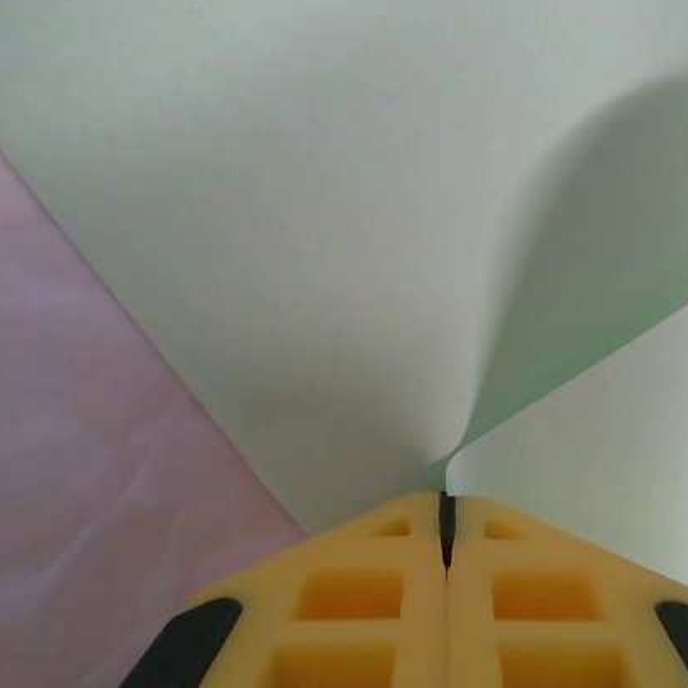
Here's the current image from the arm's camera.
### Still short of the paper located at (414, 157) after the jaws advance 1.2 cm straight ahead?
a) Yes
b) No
a) Yes

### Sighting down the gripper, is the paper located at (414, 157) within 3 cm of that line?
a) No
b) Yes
a) No

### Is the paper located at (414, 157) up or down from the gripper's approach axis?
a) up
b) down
a) up

